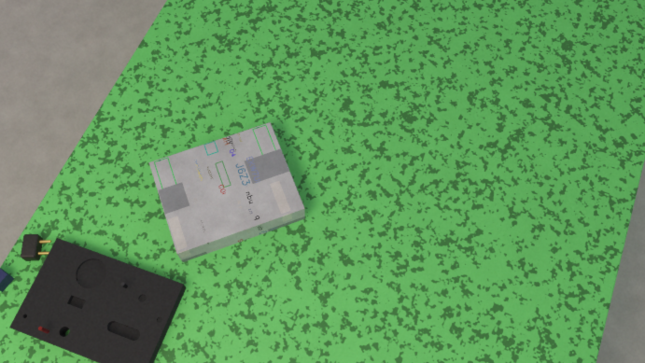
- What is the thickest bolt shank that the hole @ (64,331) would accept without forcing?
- 0.6 inches
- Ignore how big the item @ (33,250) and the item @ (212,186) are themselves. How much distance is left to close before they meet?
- 7.2 inches
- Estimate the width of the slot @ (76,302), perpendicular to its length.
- 0.5 inches
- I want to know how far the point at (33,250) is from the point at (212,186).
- 11.6 inches
